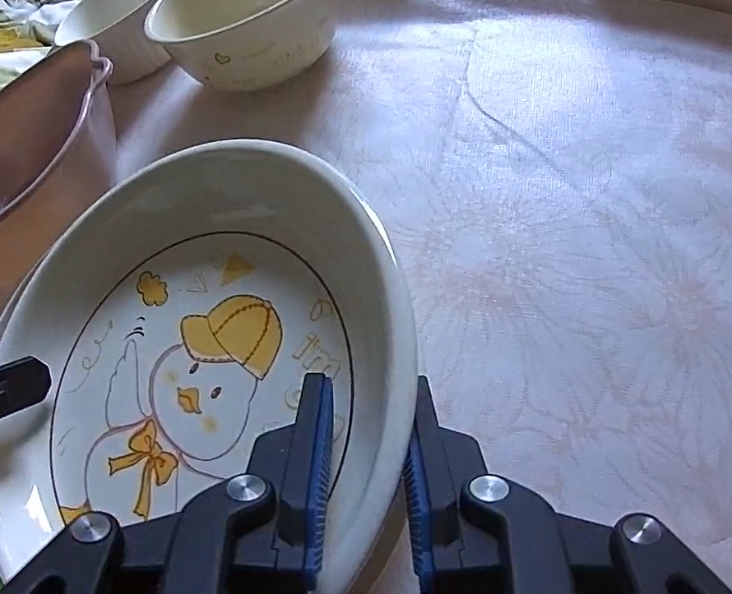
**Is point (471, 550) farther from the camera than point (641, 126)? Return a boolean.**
false

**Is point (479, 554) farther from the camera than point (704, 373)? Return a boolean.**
false

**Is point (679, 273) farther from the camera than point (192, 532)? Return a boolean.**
true

